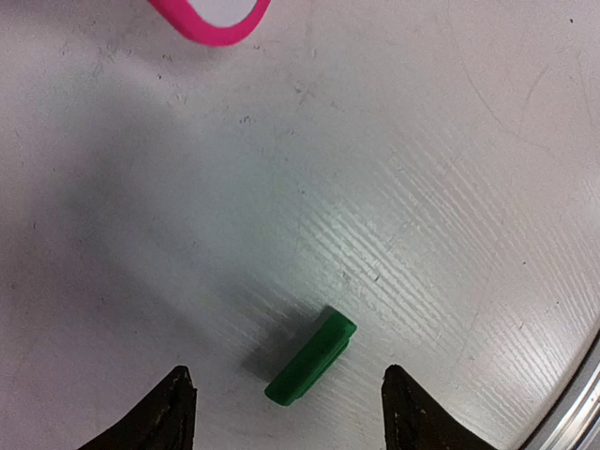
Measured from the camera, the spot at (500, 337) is 130 mm away.
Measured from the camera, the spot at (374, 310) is 120 mm away.
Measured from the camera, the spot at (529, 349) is 134 mm away.
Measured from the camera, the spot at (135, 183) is 107 mm away.
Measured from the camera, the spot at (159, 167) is 108 mm away.
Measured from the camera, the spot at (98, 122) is 104 mm away.
